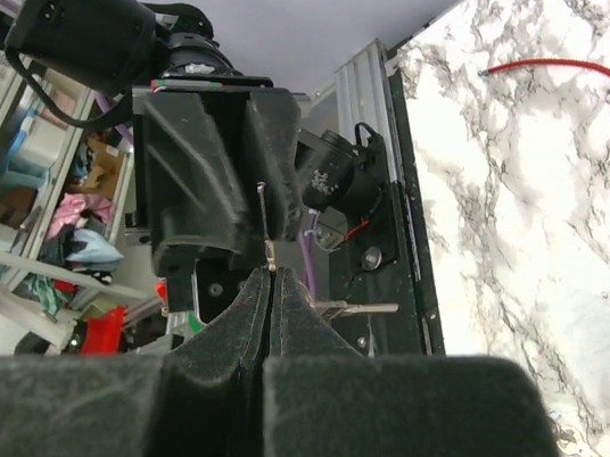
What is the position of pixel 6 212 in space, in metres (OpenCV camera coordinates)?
(-1.404, -0.077, 2.049)

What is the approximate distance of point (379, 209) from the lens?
57.8 centimetres

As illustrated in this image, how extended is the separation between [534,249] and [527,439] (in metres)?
0.438

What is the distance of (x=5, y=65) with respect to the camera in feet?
7.048

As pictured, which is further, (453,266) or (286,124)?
(453,266)

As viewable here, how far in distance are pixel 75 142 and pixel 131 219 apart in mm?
2243

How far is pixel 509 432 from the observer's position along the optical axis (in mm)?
31

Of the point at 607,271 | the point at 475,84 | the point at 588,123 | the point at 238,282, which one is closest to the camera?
the point at 238,282

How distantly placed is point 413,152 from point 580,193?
214 millimetres

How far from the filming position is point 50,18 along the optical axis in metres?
0.211

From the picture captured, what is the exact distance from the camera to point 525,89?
48.6 cm

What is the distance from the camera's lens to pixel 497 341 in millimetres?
417

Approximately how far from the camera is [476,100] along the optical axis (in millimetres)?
531

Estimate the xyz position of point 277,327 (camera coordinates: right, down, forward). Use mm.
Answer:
(-6, 20, 92)

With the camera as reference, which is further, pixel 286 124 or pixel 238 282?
pixel 238 282

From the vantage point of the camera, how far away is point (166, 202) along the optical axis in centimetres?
20.2

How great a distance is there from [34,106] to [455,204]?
2.247 metres

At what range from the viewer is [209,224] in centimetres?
15.1

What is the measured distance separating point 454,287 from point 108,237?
1951mm

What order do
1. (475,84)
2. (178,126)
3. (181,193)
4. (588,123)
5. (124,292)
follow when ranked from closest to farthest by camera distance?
(178,126) → (181,193) → (588,123) → (475,84) → (124,292)

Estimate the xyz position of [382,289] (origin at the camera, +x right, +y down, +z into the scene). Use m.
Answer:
(0.093, 0.072, 0.538)

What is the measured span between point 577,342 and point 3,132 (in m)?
2.385

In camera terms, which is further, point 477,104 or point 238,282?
point 477,104
